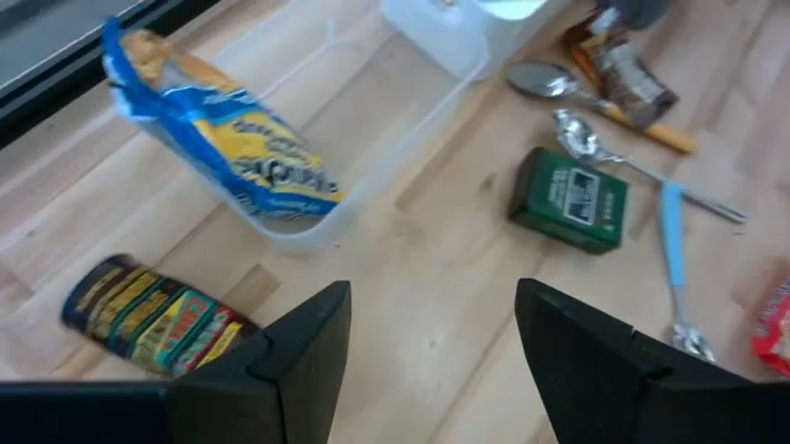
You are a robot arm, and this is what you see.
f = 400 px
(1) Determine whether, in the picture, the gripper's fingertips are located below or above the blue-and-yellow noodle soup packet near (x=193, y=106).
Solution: Below
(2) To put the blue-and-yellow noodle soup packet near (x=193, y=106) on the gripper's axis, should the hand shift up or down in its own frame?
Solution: Up
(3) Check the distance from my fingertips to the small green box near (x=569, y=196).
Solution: About 23 cm
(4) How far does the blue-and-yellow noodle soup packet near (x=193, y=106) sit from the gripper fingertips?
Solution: About 14 cm
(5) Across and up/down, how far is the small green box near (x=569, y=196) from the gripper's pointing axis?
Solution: Right by 12 cm, down by 3 cm
